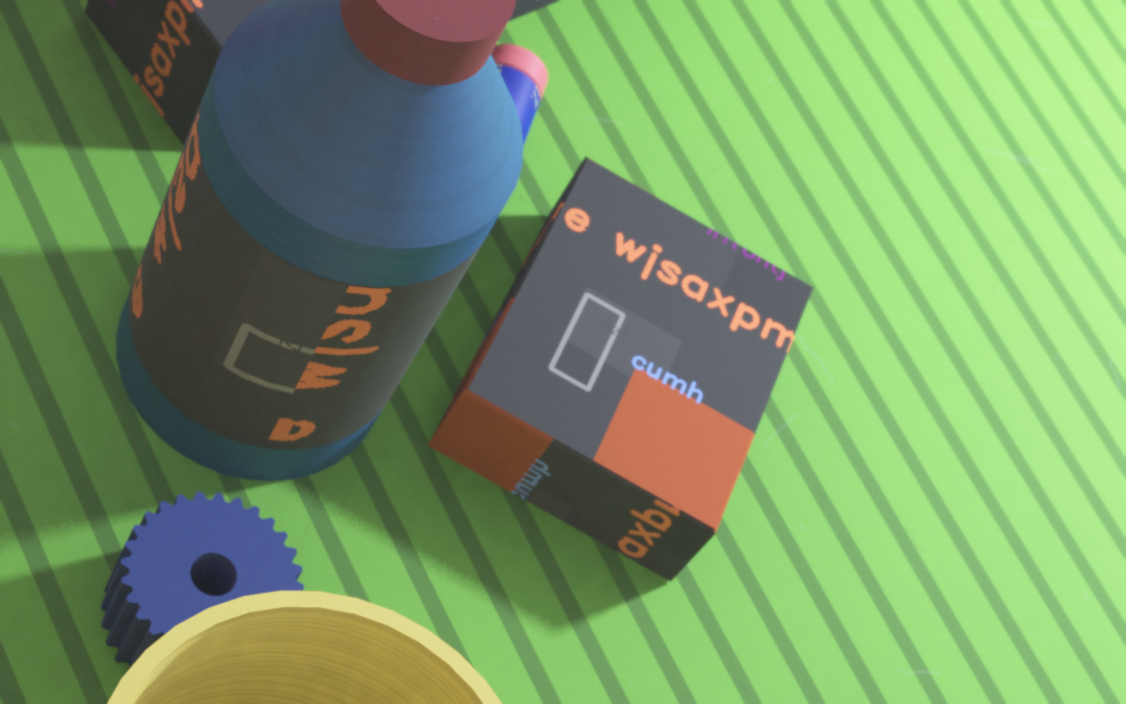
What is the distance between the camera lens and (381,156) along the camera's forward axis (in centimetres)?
40.9

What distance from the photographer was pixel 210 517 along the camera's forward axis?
45.7 centimetres

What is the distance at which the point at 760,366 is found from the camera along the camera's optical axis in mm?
527

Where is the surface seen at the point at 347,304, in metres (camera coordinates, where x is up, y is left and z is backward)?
(0.009, 0.043, -0.432)

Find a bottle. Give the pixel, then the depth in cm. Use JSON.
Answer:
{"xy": [317, 227], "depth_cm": 41.3}

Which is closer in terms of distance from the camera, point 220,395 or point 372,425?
point 220,395

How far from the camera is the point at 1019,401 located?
0.589 meters

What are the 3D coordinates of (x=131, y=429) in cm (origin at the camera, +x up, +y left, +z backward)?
(-1.7, 9.6, -48.6)

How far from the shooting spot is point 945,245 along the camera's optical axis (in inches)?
24.01

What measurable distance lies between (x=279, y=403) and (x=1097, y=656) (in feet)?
0.740

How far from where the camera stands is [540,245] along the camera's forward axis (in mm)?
522

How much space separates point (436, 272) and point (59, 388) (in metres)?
0.104

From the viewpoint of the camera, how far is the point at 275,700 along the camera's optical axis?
15.99 inches

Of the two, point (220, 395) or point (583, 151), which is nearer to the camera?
point (220, 395)

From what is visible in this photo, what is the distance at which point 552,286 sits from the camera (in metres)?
0.516

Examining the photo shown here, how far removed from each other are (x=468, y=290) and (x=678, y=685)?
4.38 inches

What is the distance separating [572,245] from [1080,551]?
0.160 meters

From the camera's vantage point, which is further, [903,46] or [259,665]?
[903,46]
